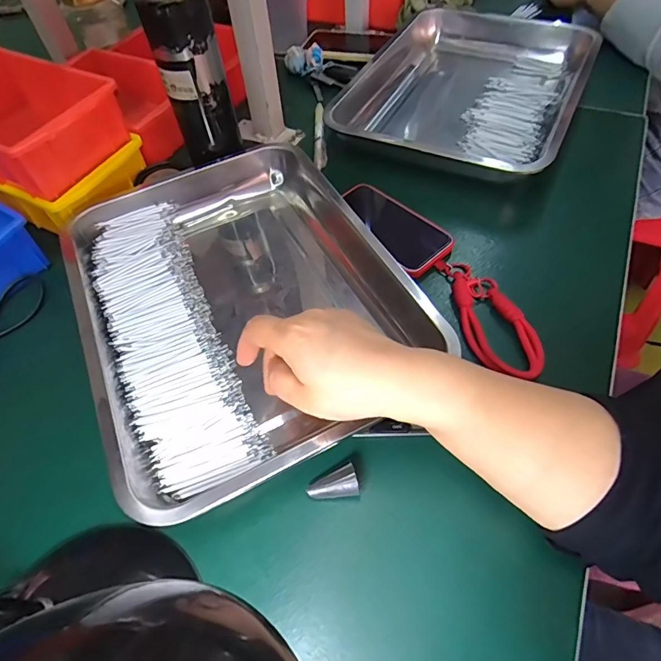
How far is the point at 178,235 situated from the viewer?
0.470 metres

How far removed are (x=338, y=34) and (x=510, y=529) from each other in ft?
2.656

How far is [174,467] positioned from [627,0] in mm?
842

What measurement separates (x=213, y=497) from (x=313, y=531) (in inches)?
2.87

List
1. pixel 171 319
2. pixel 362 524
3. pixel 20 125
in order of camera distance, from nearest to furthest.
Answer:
pixel 362 524
pixel 171 319
pixel 20 125

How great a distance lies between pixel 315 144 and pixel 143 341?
13.19 inches

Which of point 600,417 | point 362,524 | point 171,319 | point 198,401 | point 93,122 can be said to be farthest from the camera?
point 93,122

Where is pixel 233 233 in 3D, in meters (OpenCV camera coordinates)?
(-0.133, -0.133, 0.605)

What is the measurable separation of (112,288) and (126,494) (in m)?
0.197

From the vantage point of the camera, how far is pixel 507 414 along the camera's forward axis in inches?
10.04

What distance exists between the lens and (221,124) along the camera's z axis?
486 millimetres

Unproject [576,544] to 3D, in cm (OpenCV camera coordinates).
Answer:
(14.8, 12.9, 26.6)

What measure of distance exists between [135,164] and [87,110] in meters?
0.074

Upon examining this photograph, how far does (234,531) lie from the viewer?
12.05 inches

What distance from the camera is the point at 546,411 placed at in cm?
26.1

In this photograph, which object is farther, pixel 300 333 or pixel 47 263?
pixel 47 263

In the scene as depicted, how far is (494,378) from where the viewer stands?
27.6cm

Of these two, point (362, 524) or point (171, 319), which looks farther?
point (171, 319)

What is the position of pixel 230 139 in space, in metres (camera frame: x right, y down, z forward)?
(-0.114, -0.217, 0.502)

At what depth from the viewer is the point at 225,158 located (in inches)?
20.32

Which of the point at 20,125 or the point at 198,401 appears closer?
the point at 198,401

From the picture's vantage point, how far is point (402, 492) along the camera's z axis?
0.317 meters

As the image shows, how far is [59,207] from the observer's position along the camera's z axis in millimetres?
445
